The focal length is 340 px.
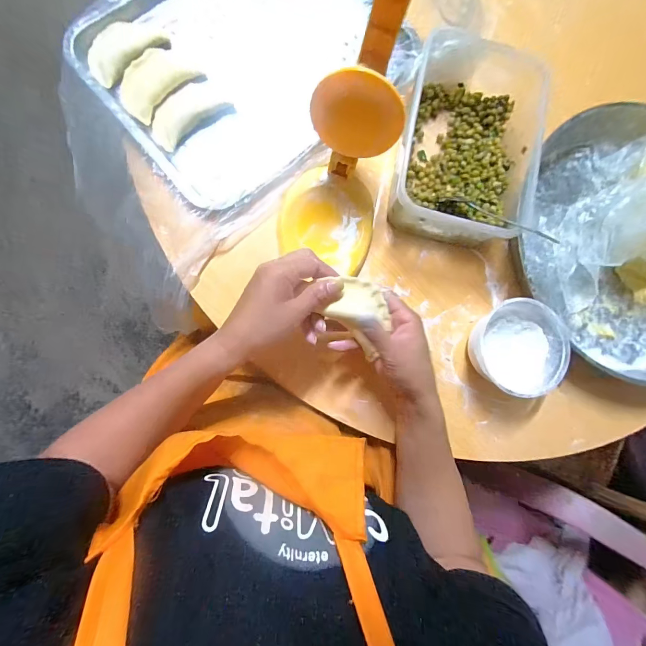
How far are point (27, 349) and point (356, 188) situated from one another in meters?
1.176

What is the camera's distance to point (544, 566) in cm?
80.0

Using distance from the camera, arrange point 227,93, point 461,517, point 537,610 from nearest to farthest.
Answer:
point 461,517
point 227,93
point 537,610

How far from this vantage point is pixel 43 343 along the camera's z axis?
105.2 centimetres

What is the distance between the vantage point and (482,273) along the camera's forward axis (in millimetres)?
464

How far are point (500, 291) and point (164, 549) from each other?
461 millimetres

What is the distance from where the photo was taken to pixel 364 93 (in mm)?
329

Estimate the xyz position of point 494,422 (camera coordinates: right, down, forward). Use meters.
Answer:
(0.228, 0.133, 0.446)

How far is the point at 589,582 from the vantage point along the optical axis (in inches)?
30.95

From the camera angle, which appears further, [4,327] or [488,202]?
[4,327]

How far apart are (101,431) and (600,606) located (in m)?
1.106

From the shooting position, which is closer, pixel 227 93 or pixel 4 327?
pixel 227 93

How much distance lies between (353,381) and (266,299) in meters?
0.175

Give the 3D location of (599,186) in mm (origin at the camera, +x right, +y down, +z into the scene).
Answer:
(404, -199, 490)

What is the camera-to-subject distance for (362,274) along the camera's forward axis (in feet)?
1.444

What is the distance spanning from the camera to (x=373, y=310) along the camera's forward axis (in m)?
0.353

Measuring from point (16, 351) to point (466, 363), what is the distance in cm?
129.8

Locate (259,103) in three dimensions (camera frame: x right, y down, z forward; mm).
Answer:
(-89, -309, 472)

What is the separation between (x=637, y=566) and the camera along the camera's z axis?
2.543ft

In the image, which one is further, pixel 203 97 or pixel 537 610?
pixel 537 610

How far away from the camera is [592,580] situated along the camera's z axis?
2.578ft

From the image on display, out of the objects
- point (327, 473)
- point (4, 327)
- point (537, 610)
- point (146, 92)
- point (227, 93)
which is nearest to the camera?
point (327, 473)

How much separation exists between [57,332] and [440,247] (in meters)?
1.170
